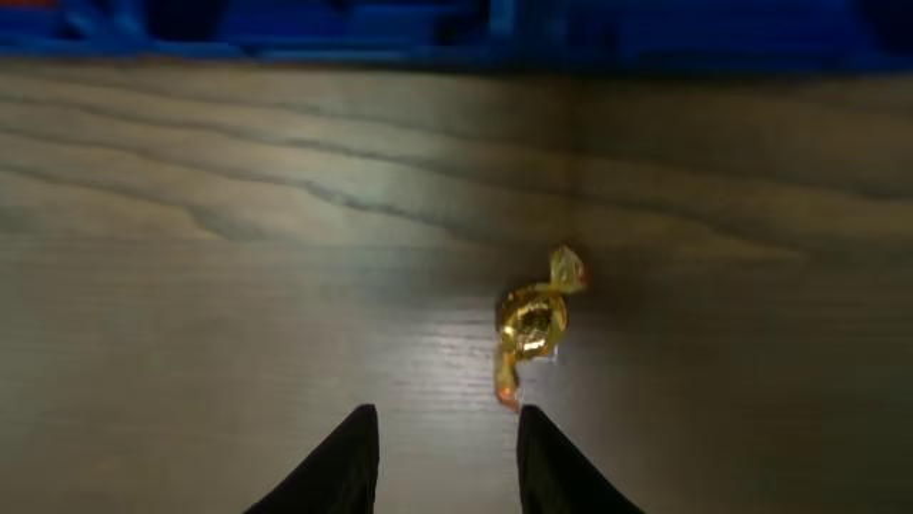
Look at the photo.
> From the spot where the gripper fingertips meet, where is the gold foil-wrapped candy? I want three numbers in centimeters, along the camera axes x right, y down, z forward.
(2.5, -1.5, 5.2)
